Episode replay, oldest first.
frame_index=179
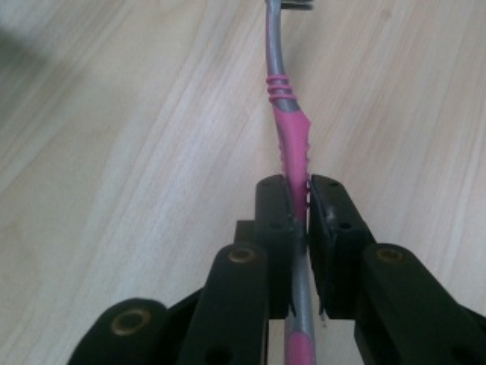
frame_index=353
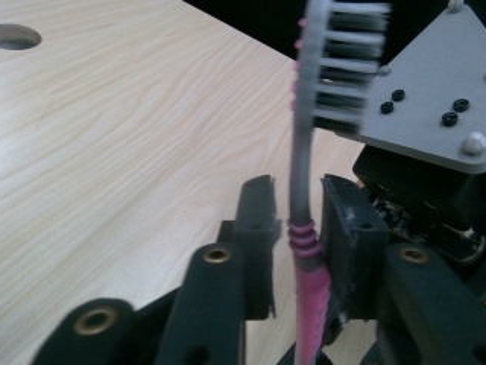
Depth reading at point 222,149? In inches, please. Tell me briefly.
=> Roughly 12.7 in.
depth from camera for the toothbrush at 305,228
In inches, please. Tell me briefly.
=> Somewhere near 3.5 in.
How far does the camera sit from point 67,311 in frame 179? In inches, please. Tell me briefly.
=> It's 5.0 in away.
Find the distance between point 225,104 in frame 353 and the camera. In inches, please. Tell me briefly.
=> It's about 14.6 in away.
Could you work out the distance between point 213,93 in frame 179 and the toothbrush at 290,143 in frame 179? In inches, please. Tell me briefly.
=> Around 2.5 in.
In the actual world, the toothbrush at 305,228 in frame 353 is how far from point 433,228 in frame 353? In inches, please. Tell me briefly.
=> Looks like 2.9 in.
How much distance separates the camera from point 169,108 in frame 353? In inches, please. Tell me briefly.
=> 13.5 in.
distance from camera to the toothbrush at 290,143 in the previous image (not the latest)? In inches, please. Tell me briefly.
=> Its depth is about 4.1 in.
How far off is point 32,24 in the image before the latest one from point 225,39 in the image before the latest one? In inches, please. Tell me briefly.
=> Estimated: 3.4 in.
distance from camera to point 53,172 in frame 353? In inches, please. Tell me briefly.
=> 10.2 in, roughly.
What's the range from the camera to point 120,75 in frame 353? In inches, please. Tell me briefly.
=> Looks like 14.0 in.
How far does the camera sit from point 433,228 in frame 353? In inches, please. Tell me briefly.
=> Somewhere near 5.1 in.
